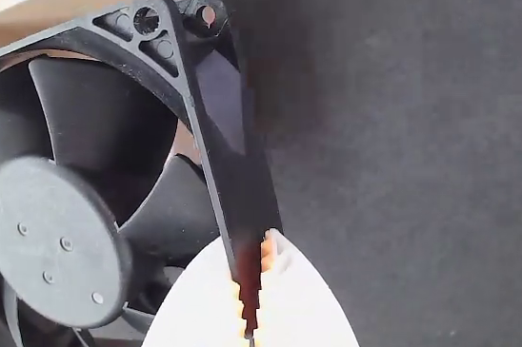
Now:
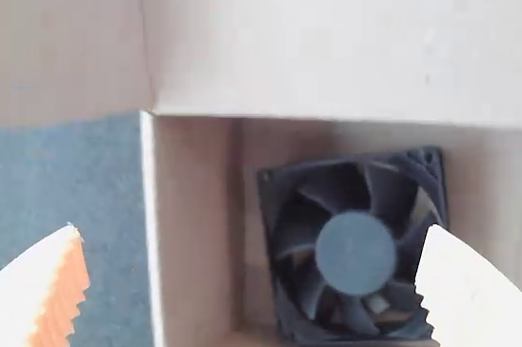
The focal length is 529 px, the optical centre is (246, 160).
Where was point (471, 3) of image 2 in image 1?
out of view
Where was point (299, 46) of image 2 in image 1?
out of view
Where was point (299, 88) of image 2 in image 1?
out of view
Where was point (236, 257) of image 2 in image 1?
hidden
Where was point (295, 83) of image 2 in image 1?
out of view
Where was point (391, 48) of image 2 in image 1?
out of view
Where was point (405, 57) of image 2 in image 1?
out of view
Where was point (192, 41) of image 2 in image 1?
out of view
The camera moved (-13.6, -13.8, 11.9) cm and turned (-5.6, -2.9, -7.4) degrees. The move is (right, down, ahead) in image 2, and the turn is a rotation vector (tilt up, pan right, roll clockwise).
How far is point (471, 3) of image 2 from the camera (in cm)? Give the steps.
In image 1: out of view, so can't triangulate
Depth ≈ 14.8 cm
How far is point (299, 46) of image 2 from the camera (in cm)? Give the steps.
In image 1: out of view, so can't triangulate
Depth ≈ 17.8 cm
